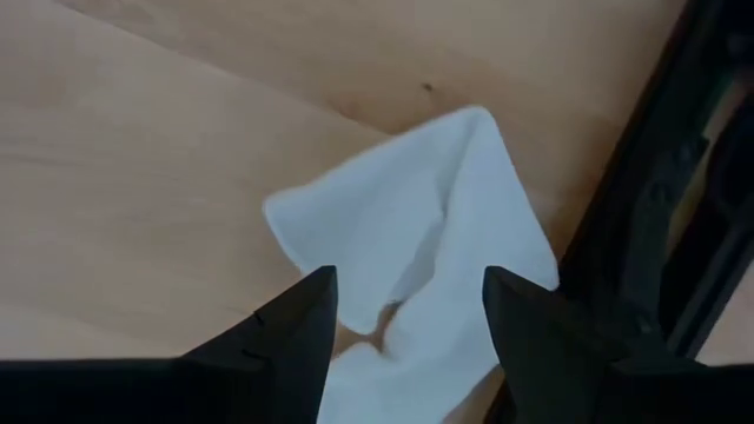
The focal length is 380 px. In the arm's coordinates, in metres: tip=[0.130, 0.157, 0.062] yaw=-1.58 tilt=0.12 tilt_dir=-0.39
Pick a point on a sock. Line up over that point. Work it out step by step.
Sock: at (425, 254)
Going straight down, the gripper lands at: (401, 225)
Error right in the picture ≈ 0.011 m
Error up in the picture ≈ -0.014 m
Picture right, in the arm's axes = (cos(yaw), sin(yaw)) = (cos(-1.58), sin(-1.58)) = (-0.009, -1.000)
Picture up, in the arm's axes = (-sin(yaw), cos(yaw)) = (1.000, -0.009)
Move = error right · picture right + error up · picture up = 0.011 · (-0.009, -1.000) + (-0.014) · (1.000, -0.009) = (-0.014, -0.011) m
Target = tip + move = (0.130, 0.157) + (-0.014, -0.011) = (0.116, 0.146) m
Distance to move = √((-0.014)² + (-0.011)²) = 0.018 m
Lined up to begin with (within 0.02 m)? 0.018 < 0.02, so yes
